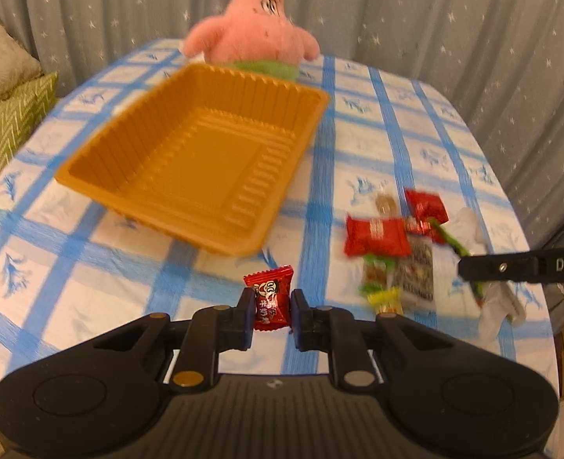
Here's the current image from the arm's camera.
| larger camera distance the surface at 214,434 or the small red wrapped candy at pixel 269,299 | small red wrapped candy at pixel 269,299 |
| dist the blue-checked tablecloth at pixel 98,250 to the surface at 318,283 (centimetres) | 21.4 |
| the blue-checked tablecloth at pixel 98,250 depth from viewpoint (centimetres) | 24.4 |
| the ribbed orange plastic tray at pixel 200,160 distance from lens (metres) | 0.338 |
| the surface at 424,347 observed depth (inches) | 3.0 |
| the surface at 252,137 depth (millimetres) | 374 |
